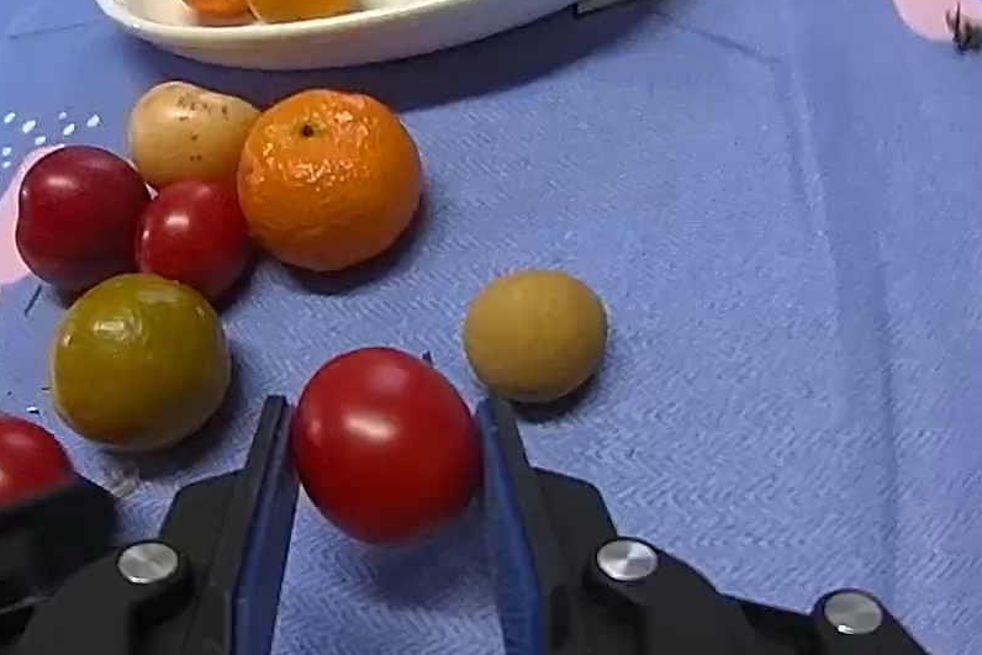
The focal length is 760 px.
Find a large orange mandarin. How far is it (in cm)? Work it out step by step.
Location: (327, 178)
Edge pixels: (241, 208), (417, 149)
Size in pixels = √((417 - 241)² + (208 - 149)²) = 186 px
Physical size ≈ 4.4 cm
Depth = focal length × physical size / size in pixels = 760 × 4.4 / 186 = 18.0 cm
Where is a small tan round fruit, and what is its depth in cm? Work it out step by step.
Location: (533, 336)
Edge pixels: (462, 332), (606, 343)
Size in pixels = √((606 - 462)² + (343 - 332)²) = 144 px
Physical size ≈ 2.8 cm
Depth = focal length × physical size / size in pixels = 760 × 2.8 / 144 = 14.8 cm
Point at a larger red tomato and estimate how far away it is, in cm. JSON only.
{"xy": [385, 461], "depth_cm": 10.4}
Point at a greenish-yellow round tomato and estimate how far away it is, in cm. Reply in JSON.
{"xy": [138, 360], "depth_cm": 14.8}
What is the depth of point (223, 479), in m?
0.10
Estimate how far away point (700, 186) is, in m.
0.18
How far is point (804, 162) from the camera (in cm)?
17.0
